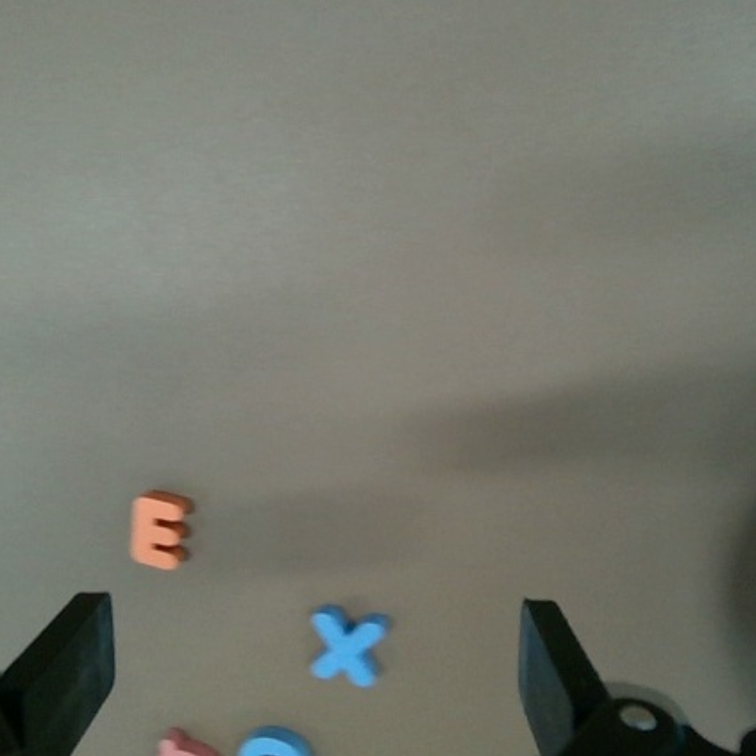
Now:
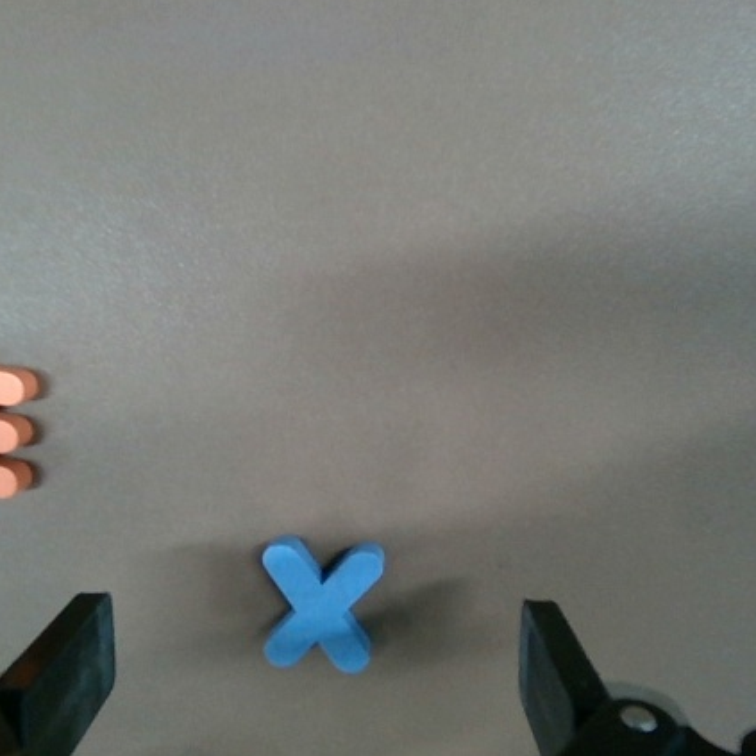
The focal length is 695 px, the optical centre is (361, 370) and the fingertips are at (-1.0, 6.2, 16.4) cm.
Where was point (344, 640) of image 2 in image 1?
[358, 668]
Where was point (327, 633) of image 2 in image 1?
[349, 663]
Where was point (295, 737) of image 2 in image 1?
[329, 715]
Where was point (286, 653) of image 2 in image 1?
[323, 671]
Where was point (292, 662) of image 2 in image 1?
[327, 676]
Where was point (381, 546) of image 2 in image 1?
[387, 617]
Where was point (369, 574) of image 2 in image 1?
[375, 634]
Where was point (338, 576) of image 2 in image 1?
[357, 633]
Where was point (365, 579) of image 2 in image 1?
[372, 638]
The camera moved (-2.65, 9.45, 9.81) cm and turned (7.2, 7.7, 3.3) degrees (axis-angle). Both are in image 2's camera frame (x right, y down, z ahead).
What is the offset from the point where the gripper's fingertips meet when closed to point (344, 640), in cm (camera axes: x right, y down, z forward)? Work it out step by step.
Same point in image 1: (358, 668)
Lens distortion: small
With the camera's turn undone = (358, 668) rotated by (-7.2, -7.7, -3.3) degrees = (282, 783)
Parallax in y = 783 - 640 = 143 px
Pixels from centre = 783 - 370 = 413 px
Depth = (focal length × move down - pixels from centre × move ahead) / parallax = (695 × 9.45 - 413 × 9.81) / 143 = (6567.75 - 4051.53) / 143 = 2516.22 / 143 = 17.6 cm
Right of the camera = (x - centre x) × depth / focal length = (344 - 361) × 17.6 / 695 = -0.4 cm
Down from the camera = (y - centre y) × depth / focal length = (640 - 370) × 17.6 / 695 = 6.8 cm
From the fingertips = (right, down, depth) - fingertips = (-0.4, 6.8, 17.6) - (-1.0, 6.2, 16.4) = (0.6, 0.6, 1.2) cm
Between the fingers? maybe
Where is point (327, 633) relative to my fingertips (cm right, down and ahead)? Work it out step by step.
Same point in image 1: (349, 663)
Lens distortion: small
With the camera's turn undone = (349, 663) rotated by (-7.2, -7.7, -3.3) degrees = (272, 779)
Parallax in y = 779 - 633 = 146 px
Pixels from centre = 779 - 370 = 409 px
Depth = (focal length × move down - pixels from centre × move ahead) / parallax = (695 × 9.45 - 409 × 9.81) / 146 = (6567.75 - 4012.29) / 146 = 2555.46 / 146 = 17.5 cm
Right of the camera = (x - centre x) × depth / focal length = (327 - 361) × 17.5 / 695 = -0.9 cm
Down from the camera = (y - centre y) × depth / focal length = (633 - 370) × 17.5 / 695 = 6.6 cm
From the fingertips = (right, down, depth) - fingertips = (-0.9, 6.6, 17.5) - (-1.0, 6.2, 16.4) = (0.1, 0.4, 1.1) cm
Between the fingers? maybe
